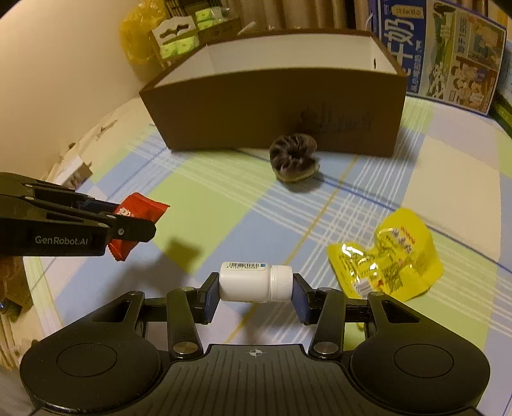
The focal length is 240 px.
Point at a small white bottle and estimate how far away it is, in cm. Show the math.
Pixel: (242, 282)
Endpoints: (255, 301), (256, 262)
Size in pixels = √((256 − 255)² + (301 − 262)²) = 39 px
Actual size ≈ 2.3 cm
Distance = focal length × actual size / size in pixels = 240 × 2.3 / 39 = 14.2 cm
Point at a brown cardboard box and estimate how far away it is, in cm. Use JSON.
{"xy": [333, 85], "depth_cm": 21.5}
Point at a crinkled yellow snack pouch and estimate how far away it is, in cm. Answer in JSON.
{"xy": [402, 265], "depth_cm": 17.8}
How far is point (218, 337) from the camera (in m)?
0.19
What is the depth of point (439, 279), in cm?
17.5
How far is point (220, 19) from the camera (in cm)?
104.4
